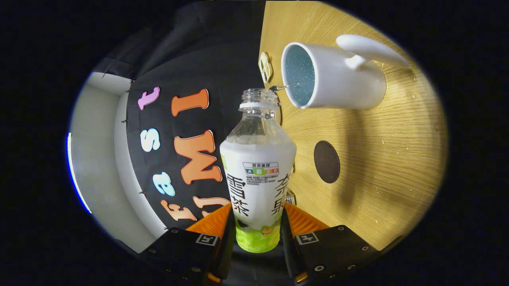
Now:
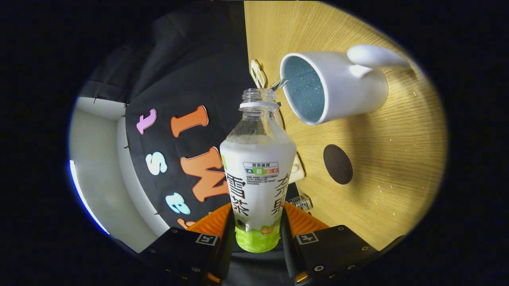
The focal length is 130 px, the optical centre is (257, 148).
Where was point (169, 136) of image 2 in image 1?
[167, 114]
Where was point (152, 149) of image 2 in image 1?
[148, 126]
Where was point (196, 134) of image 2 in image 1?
[194, 116]
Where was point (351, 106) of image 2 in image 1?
[344, 97]
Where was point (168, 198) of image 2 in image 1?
[155, 176]
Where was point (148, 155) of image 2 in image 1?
[143, 131]
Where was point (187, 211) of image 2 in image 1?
[172, 193]
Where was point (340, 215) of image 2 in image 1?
[321, 215]
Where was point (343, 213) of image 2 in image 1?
[325, 214]
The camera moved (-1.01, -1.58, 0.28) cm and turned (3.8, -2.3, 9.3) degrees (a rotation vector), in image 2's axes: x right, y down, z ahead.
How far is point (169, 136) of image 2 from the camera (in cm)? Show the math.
In image 1: (167, 114)
Lens distortion: too large to triangulate
Estimated depth: about 75.6 cm
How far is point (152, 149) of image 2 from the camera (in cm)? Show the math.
In image 1: (148, 126)
Lens distortion: too large to triangulate
Estimated depth: about 76.8 cm
